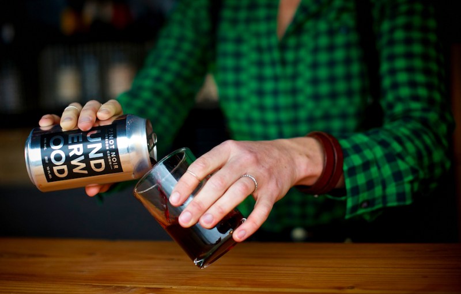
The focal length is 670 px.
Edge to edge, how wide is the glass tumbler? 2.4 inches
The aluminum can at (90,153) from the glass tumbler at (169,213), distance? 4.0 inches
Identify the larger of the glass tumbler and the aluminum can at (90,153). The aluminum can
